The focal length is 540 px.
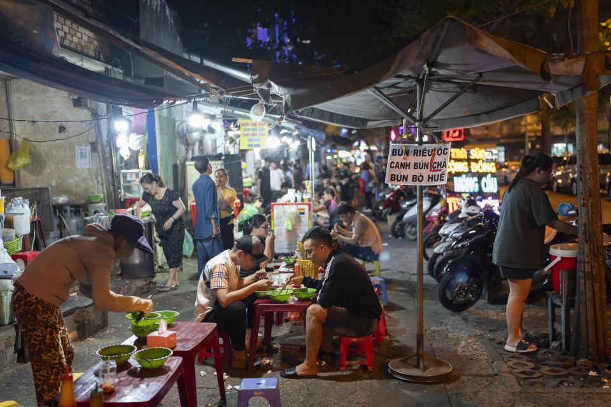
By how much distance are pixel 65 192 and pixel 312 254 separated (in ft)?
21.4

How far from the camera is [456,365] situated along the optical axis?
5.99 meters

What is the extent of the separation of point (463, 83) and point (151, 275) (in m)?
6.16

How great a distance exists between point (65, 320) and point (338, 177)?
1577 centimetres

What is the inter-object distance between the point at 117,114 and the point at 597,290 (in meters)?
8.91

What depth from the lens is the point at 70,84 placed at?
23.9ft

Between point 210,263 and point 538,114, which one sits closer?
point 210,263

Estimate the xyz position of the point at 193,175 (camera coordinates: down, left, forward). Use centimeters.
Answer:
(-69, 276, 1348)

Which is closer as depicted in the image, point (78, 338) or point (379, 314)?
point (379, 314)

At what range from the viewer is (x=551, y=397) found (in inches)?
197

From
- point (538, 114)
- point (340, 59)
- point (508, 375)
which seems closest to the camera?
point (508, 375)

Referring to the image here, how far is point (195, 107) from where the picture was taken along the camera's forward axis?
10766 millimetres

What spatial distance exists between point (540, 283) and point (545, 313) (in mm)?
648

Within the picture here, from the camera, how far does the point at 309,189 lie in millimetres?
15023

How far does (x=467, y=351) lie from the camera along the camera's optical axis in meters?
6.38

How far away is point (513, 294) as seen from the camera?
20.4 ft

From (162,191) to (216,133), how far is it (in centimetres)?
841

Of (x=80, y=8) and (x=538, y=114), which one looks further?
(x=538, y=114)

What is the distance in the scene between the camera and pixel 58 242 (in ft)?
13.1

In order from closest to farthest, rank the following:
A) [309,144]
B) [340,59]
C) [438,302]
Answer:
[438,302]
[309,144]
[340,59]

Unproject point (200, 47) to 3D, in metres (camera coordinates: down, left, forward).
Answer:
(-4.94, 3.33, 17.22)

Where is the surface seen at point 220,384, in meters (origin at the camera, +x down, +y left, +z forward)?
(1.68, 0.79, 5.07)

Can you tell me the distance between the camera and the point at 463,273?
799cm
